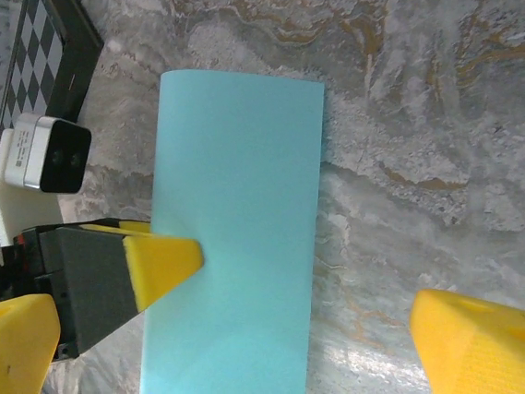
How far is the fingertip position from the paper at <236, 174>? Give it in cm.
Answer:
10.6
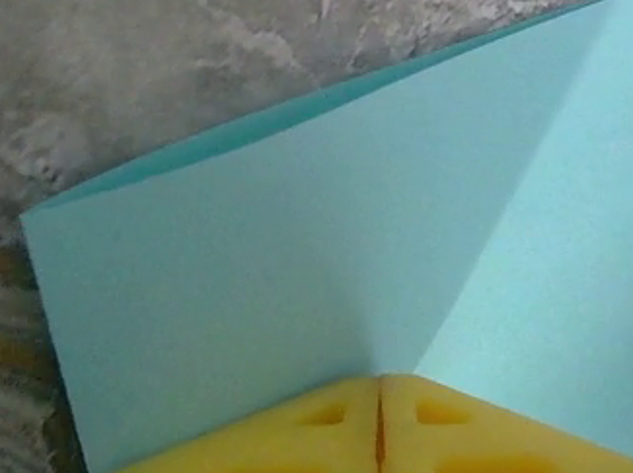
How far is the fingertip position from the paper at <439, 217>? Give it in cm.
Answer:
2.6
